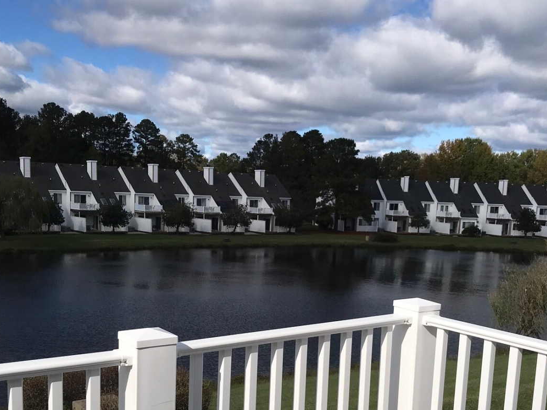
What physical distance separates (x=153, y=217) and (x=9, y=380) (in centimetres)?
5480

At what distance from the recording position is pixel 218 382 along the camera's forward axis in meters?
2.97

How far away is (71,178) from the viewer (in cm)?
5308

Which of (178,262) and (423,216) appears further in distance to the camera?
(423,216)

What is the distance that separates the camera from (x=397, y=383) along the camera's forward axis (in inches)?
142

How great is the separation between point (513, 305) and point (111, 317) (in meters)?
15.3

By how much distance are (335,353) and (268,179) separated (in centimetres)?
4935

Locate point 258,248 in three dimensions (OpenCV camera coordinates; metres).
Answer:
(-1.43, 4.08, 47.61)

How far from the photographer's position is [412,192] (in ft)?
235

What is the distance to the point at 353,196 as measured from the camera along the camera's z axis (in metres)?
62.1

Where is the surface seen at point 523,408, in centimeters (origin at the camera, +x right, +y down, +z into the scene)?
(367, 299, 749)

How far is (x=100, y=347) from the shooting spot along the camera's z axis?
54.8 feet

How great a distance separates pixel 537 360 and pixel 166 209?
171 ft

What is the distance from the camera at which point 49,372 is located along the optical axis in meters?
2.25

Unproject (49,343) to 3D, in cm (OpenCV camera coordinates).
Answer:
(-760, 471, 1703)

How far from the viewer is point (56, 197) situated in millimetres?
51129

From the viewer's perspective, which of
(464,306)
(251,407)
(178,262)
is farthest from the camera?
(178,262)

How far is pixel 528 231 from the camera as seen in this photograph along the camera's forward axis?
6954cm

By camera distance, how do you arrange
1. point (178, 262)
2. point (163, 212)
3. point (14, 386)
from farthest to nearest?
1. point (163, 212)
2. point (178, 262)
3. point (14, 386)

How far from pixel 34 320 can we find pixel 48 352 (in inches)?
172

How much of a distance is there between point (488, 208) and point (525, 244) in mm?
14004

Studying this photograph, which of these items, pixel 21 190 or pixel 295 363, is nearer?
pixel 295 363

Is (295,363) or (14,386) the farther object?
(295,363)
